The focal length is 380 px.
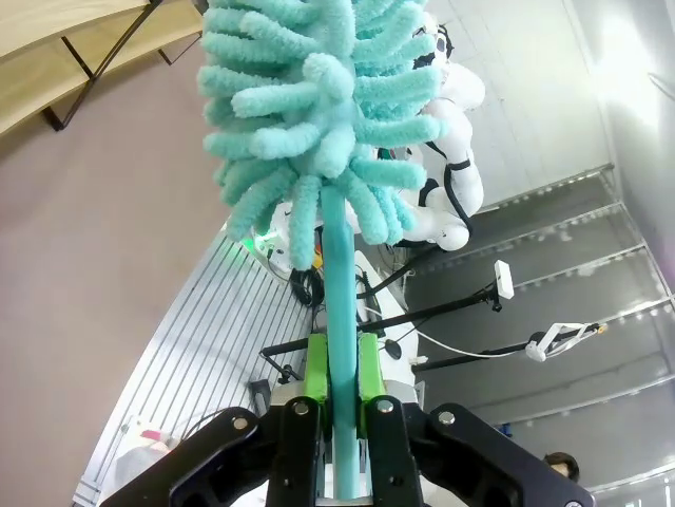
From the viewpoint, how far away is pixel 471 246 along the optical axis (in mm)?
3632

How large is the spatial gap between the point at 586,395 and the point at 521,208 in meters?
2.092

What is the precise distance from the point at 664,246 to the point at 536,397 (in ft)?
5.248

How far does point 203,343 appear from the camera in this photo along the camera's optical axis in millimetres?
892

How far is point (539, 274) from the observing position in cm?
298.0

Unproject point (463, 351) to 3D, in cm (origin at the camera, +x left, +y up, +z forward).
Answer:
(-101.7, -74.1, 293.2)

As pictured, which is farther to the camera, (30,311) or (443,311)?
(443,311)

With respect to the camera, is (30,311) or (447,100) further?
(447,100)

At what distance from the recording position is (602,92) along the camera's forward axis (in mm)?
2575

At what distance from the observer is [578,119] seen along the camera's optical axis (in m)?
2.951

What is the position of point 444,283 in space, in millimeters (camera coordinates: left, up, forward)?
(-1002, -225, 3502)

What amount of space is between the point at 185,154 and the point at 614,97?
322.6 centimetres

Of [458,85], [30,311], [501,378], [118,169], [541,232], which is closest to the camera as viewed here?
[30,311]

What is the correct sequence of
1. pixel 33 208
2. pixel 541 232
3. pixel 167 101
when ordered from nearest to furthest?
pixel 33 208 → pixel 167 101 → pixel 541 232

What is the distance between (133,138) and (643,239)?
3.592 m

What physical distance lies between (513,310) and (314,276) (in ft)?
7.315

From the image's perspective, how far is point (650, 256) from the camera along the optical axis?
240.4 centimetres

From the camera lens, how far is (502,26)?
2.590 metres

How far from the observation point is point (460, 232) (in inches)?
41.71

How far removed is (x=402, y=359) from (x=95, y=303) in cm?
121.4

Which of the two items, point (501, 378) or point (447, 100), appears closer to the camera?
point (447, 100)

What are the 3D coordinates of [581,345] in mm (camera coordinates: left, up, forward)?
(-1781, -629, 2357)

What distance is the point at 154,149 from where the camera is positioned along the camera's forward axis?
0.742 m
